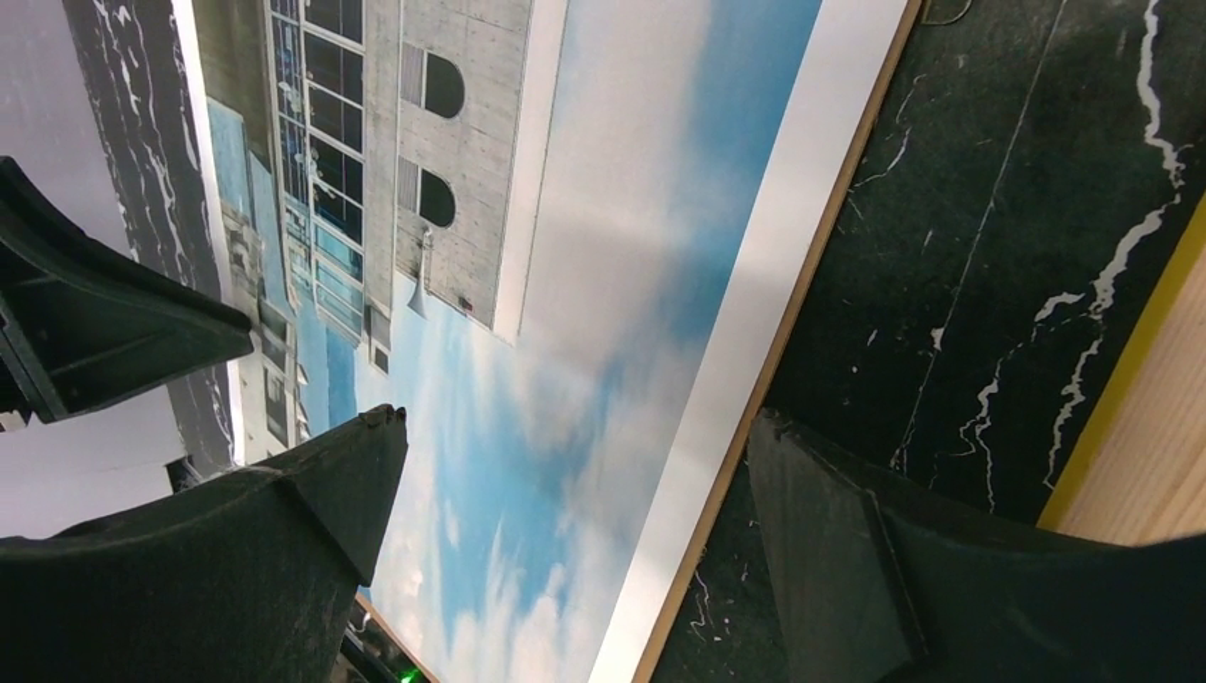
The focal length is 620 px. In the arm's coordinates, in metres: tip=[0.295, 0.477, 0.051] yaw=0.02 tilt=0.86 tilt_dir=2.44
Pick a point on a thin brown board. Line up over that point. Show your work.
Thin brown board: at (714, 501)
Where the gripper would land: (639, 386)
Offset right in the picture: about 0.023 m
Offset up in the picture: about -0.028 m
Picture right, in the arm's axes = (cos(yaw), sin(yaw)) = (cos(0.02), sin(0.02)) = (1.000, 0.020)
Picture up, in the arm's axes = (-sin(yaw), cos(yaw)) = (-0.020, 1.000)
Move = offset right * picture right + offset up * picture up = 0.023 * (1.000, 0.020) + (-0.028) * (-0.020, 1.000) = (0.024, -0.028) m
New position = tip + move = (0.295, 0.477) + (0.024, -0.028) = (0.319, 0.449) m
Length of the move = sqrt(0.024^2 + (-0.028)^2) = 0.037 m
Lined up before the move (within 0.02 m)? 0.037 >= 0.02, so no
